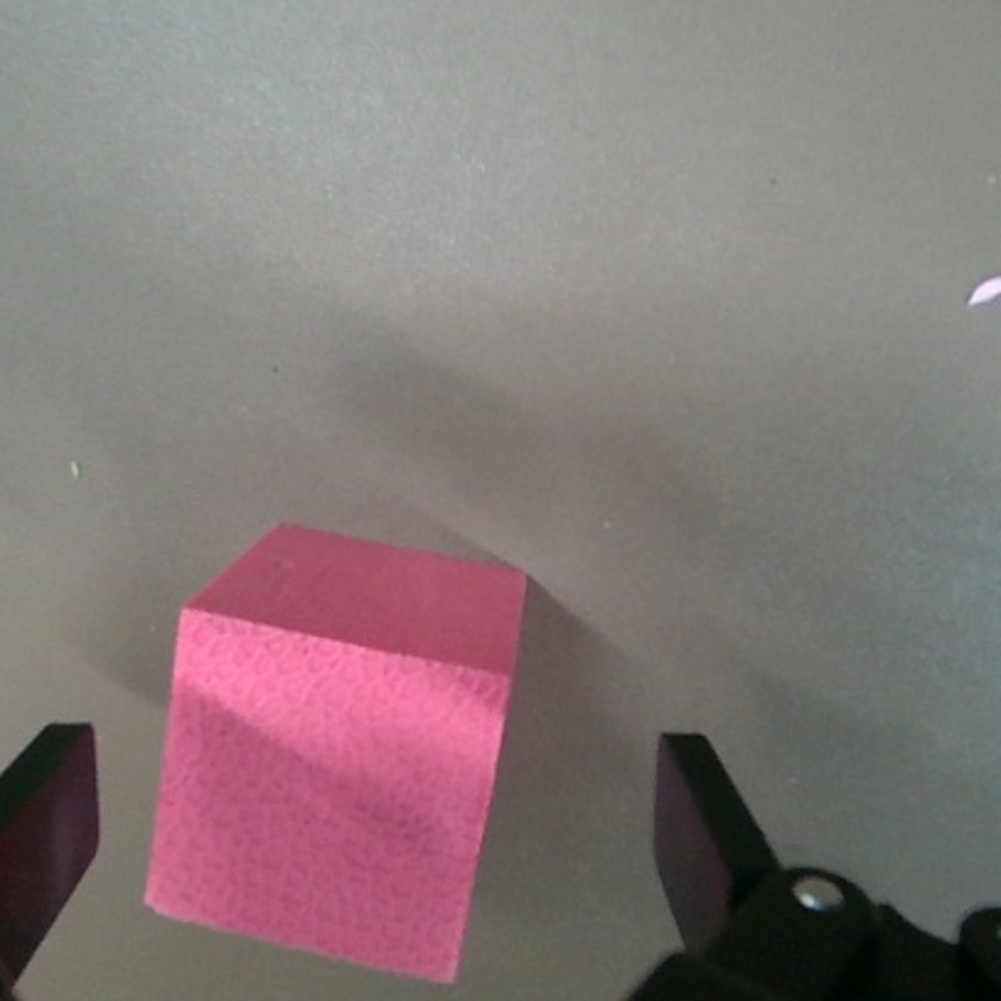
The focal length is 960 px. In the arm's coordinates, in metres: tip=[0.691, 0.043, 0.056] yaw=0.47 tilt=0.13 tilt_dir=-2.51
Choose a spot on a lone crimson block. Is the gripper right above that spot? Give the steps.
Lone crimson block: pixel (345, 766)
Spot straight below the gripper: (381, 773)
Error right in the picture ≈ -0.006 m
Error up in the picture ≈ 0.001 m
Picture right, in the arm's axes = (cos(yaw), sin(yaw)) = (cos(0.47), sin(0.47)) = (0.892, 0.453)
Picture up, in the arm's axes = (-sin(yaw), cos(yaw)) = (-0.453, 0.892)
Move = error right × picture right + error up × picture up = -0.006 × (0.892, 0.453) + 0.001 × (-0.453, 0.892) = (-0.006, -0.002) m
New position = tip + move = (0.691, 0.043) + (-0.006, -0.002) = (0.685, 0.041) m
Distance to move = √((-0.006)² + (-0.002)²) = 0.006 m
Lined up (within 0.02 m)? 0.006 < 0.02, so yes
